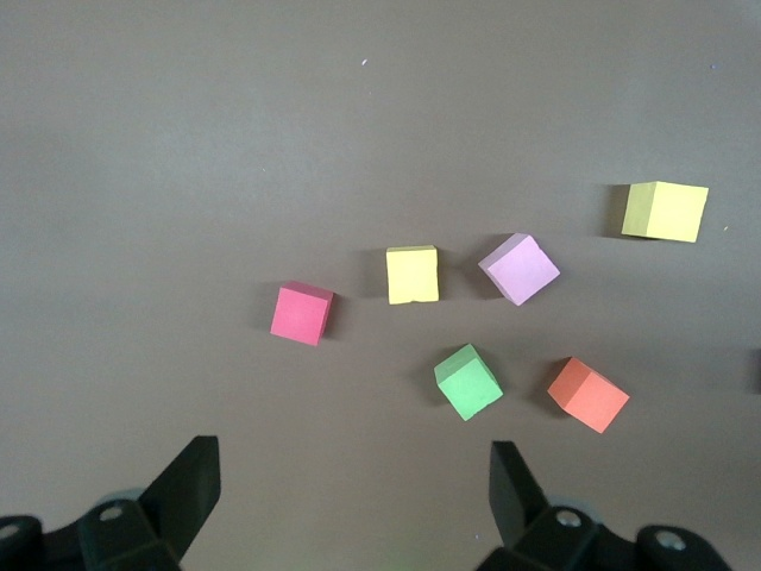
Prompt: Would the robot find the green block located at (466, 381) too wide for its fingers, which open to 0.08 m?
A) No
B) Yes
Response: A

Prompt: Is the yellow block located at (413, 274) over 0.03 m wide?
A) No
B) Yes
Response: B

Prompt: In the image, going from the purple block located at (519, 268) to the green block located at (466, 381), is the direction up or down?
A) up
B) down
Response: B

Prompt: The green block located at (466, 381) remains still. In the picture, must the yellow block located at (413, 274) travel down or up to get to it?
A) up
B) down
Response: B

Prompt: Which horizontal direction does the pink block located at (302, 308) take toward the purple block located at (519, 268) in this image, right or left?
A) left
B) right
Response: B

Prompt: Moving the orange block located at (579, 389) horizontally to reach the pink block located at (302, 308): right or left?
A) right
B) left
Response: B

